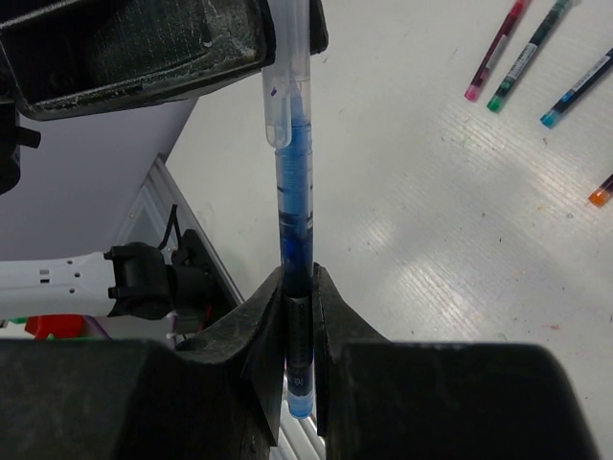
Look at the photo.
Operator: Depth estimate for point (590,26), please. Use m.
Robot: 0.295 m.
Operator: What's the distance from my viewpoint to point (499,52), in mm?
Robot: 335 mm.
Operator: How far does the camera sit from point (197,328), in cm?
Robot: 56.5 cm.
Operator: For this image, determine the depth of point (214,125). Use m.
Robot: 0.608 m.
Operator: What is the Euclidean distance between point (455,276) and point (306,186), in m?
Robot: 0.275 m.
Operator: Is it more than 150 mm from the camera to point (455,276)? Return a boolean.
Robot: True
